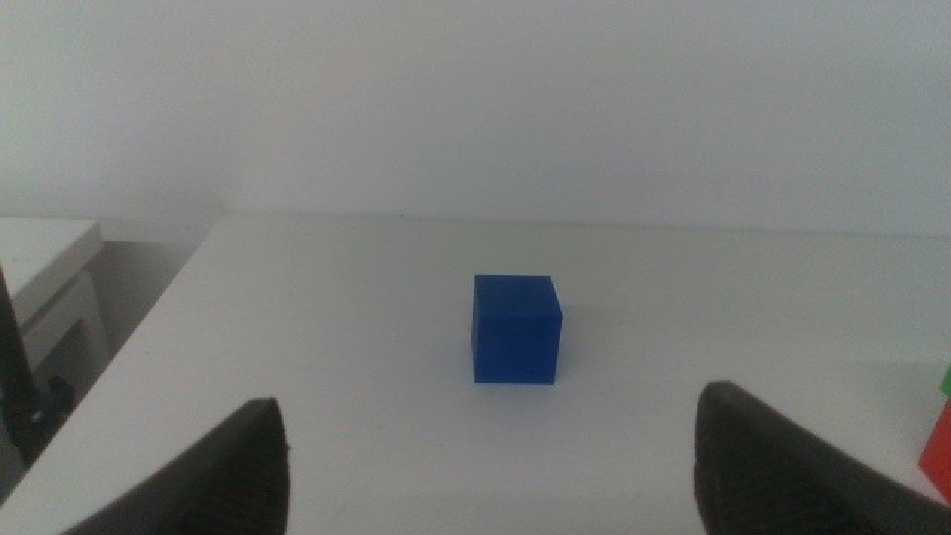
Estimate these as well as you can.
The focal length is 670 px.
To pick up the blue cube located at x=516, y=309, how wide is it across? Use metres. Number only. 0.050
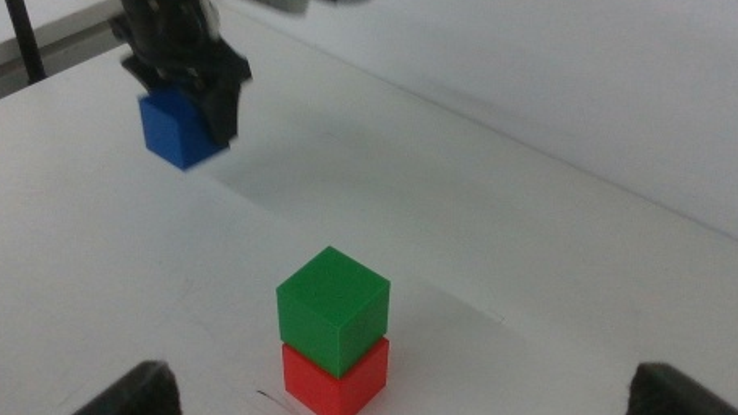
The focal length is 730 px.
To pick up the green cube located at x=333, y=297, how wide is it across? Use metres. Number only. 0.071
